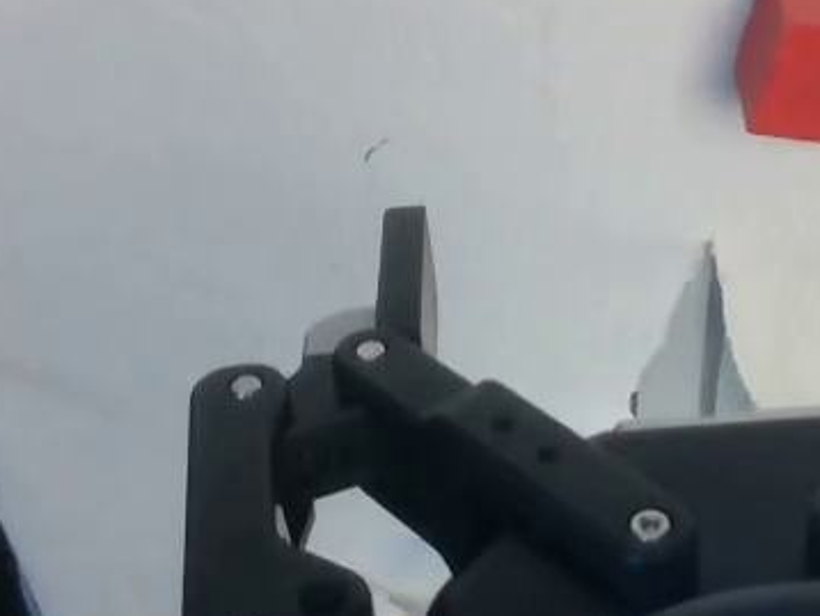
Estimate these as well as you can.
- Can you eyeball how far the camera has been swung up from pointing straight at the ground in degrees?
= 40
